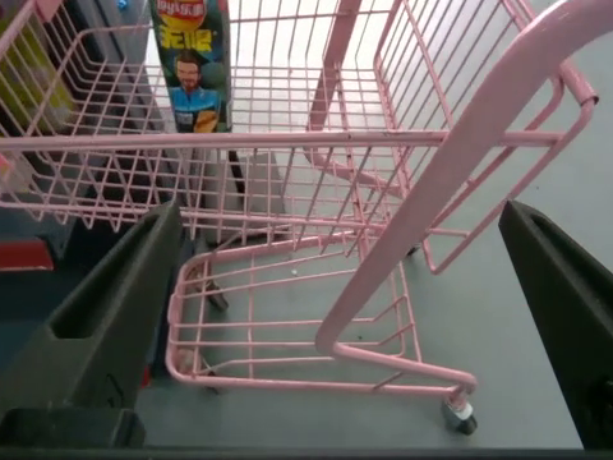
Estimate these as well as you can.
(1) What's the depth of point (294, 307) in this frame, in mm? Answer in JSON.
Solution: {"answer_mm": 936}
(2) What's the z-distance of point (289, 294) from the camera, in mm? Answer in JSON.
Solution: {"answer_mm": 955}
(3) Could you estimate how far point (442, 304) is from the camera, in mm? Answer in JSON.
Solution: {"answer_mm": 949}
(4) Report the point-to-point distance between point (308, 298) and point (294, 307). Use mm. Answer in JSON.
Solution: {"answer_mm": 38}
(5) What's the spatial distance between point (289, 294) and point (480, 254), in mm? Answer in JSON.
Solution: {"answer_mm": 477}
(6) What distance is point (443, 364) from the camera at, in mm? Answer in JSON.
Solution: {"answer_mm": 875}
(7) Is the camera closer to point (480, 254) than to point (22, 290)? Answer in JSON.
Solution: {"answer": false}
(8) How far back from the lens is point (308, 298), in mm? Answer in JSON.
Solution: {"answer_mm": 947}
